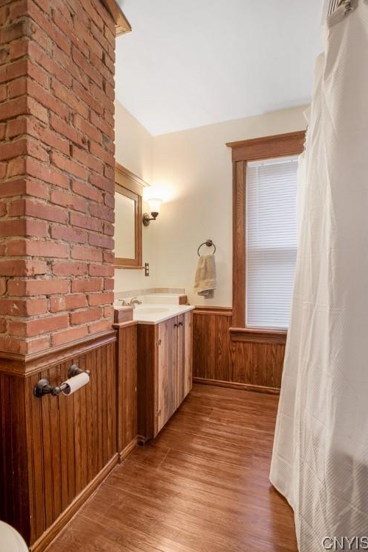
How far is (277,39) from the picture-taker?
1.69 m

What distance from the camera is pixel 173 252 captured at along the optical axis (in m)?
2.84

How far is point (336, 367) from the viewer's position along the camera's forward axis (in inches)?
33.3

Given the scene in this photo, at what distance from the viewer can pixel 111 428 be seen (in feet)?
4.78

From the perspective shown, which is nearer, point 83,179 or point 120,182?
point 83,179

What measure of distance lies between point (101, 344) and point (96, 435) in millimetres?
474

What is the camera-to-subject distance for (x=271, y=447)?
65.6 inches

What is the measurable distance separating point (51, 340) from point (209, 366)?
1.89 meters

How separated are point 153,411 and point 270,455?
0.78 metres

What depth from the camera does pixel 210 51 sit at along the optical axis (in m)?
1.77

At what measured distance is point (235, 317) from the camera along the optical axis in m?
2.56

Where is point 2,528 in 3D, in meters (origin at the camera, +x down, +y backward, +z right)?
(0.70, -0.71, -0.50)

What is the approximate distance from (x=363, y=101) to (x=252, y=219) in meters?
1.71

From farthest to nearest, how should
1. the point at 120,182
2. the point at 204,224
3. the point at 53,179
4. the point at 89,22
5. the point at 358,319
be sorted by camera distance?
the point at 204,224 > the point at 120,182 > the point at 89,22 > the point at 53,179 > the point at 358,319

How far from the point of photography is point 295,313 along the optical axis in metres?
1.27

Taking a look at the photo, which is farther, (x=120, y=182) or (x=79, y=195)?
(x=120, y=182)

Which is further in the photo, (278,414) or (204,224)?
(204,224)

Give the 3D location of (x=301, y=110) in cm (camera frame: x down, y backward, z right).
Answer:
(-154, -239, 110)

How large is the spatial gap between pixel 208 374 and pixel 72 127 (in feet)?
7.80

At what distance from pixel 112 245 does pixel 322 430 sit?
50.8 inches

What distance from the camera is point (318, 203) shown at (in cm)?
106

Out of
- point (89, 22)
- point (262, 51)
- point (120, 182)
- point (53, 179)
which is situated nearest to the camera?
point (53, 179)

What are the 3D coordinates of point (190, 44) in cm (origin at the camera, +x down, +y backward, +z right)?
(-154, -171, 5)
